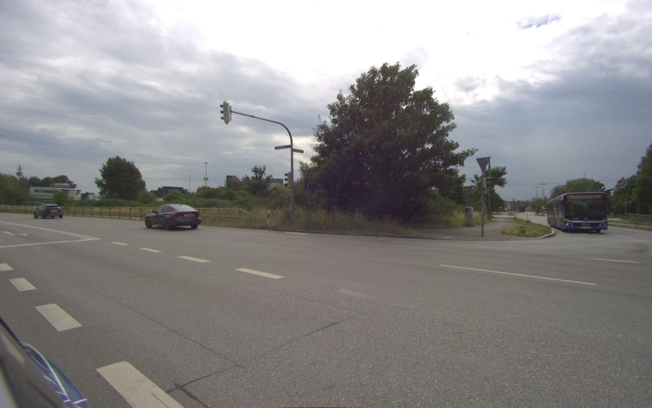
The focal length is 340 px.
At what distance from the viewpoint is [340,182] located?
22880 millimetres

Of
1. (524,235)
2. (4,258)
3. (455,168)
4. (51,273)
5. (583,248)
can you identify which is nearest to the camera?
(51,273)

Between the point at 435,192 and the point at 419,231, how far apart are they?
6961 mm

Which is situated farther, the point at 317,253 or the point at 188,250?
the point at 188,250

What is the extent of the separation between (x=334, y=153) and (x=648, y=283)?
611 inches

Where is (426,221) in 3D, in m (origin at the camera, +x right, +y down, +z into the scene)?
(7.05, 1.22, 22.76)

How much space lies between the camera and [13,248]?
41.4ft

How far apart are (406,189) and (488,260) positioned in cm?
1324

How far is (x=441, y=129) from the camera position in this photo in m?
22.6

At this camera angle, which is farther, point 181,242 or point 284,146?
point 284,146

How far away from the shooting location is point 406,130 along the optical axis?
1780 centimetres

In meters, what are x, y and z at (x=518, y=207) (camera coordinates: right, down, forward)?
(44.15, 1.02, 75.70)

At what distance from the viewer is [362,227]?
1692 centimetres

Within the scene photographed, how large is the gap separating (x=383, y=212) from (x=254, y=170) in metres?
40.0

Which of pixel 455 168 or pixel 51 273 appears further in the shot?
pixel 455 168

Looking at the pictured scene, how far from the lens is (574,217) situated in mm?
24549

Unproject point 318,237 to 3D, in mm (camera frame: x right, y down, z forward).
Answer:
(-99, 1528, 15271)

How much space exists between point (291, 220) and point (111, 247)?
8.81 meters

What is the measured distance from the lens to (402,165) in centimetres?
1944

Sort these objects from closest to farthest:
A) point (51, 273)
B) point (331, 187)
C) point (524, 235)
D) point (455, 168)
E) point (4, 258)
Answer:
point (51, 273)
point (4, 258)
point (524, 235)
point (455, 168)
point (331, 187)

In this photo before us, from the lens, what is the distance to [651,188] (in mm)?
56126

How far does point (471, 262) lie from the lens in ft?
27.5

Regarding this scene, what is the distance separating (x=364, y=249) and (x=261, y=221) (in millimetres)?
10738
